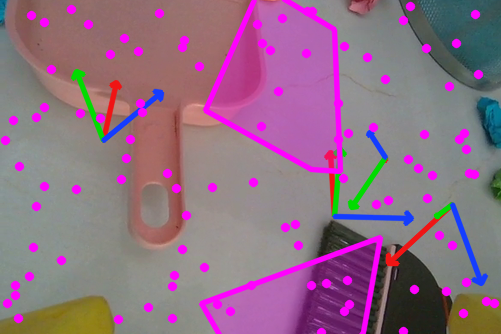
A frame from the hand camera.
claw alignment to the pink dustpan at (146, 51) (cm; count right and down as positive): (-9, -6)
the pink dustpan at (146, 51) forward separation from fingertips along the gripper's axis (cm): 16
